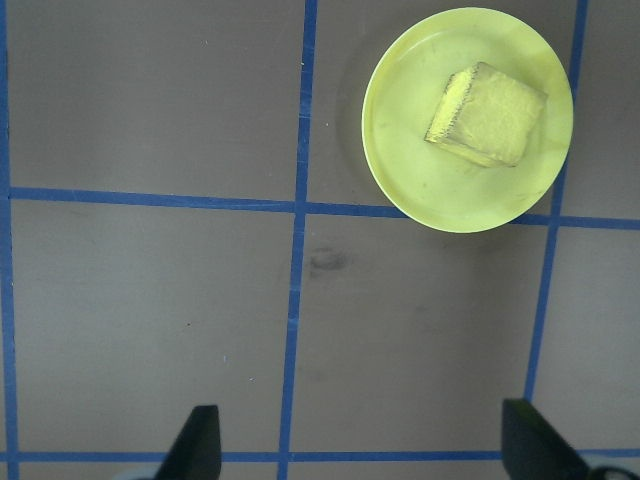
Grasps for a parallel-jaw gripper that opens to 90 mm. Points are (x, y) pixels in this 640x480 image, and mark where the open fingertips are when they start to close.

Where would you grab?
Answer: [[464, 173], [491, 60]]

